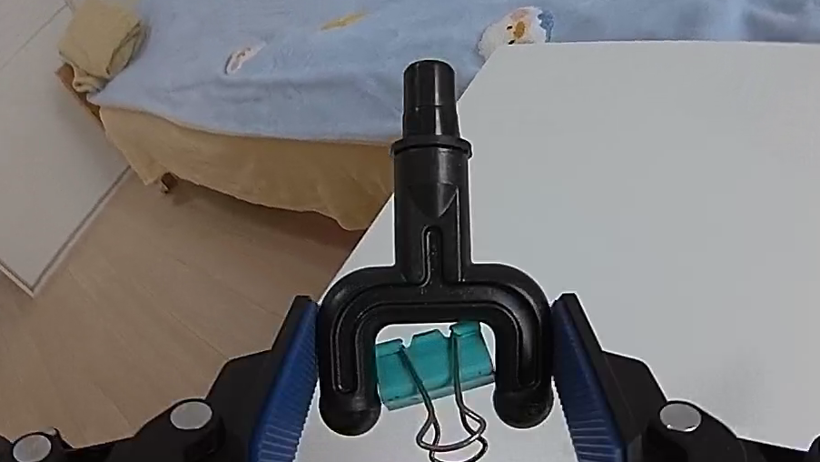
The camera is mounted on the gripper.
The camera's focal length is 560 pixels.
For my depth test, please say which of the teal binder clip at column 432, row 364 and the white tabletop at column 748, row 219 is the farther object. the white tabletop
